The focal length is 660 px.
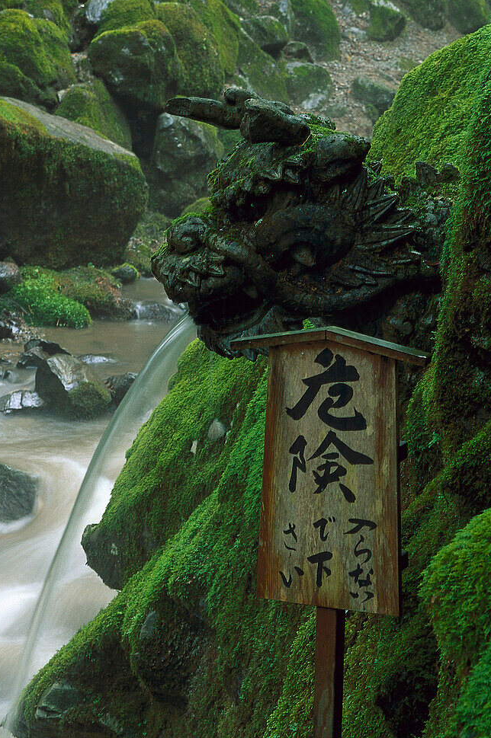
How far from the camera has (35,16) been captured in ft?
50.9

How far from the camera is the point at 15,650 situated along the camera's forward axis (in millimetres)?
5607

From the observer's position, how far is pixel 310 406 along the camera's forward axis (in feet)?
5.63

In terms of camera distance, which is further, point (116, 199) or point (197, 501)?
point (116, 199)

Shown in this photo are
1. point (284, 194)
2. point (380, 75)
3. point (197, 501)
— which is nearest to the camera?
point (284, 194)

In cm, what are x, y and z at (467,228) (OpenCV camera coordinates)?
(69, -44, 207)

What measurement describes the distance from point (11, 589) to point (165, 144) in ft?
42.9

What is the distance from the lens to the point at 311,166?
7.96ft

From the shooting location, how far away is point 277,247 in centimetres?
245

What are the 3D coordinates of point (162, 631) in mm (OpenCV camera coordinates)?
(-423, 1343, 3405)

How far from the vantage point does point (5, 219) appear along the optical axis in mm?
12689

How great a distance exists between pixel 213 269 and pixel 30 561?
5416mm

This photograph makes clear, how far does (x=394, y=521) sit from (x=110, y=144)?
13.8 m

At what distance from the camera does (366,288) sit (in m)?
2.53

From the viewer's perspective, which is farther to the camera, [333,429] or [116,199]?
[116,199]

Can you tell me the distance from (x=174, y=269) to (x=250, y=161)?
51cm

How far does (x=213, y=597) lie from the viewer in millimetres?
3255

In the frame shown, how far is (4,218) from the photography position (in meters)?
12.7

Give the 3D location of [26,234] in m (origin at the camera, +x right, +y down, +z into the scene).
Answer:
(-4.37, -2.69, 13.14)

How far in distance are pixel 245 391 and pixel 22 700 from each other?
2.43 metres

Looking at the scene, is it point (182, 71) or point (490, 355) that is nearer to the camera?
point (490, 355)

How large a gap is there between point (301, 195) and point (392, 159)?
2464 millimetres

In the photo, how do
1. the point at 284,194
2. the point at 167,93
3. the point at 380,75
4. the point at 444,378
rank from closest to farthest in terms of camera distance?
1. the point at 444,378
2. the point at 284,194
3. the point at 167,93
4. the point at 380,75
